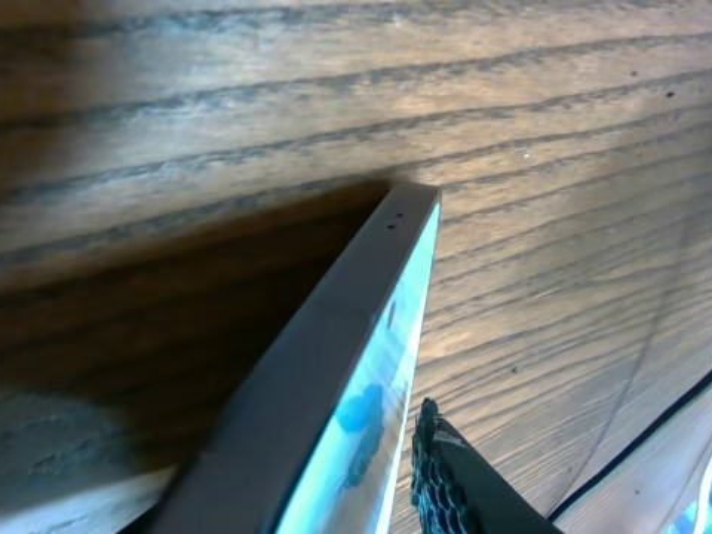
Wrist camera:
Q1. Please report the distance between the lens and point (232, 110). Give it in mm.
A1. 65 millimeters.

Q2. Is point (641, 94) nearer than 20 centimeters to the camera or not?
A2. Yes.

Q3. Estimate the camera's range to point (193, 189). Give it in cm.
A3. 6.7 centimeters.

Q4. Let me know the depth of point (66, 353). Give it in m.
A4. 0.067 meters.

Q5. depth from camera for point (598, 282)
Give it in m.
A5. 0.156 meters.

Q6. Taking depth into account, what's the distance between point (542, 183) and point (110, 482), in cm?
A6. 10.8 centimeters.

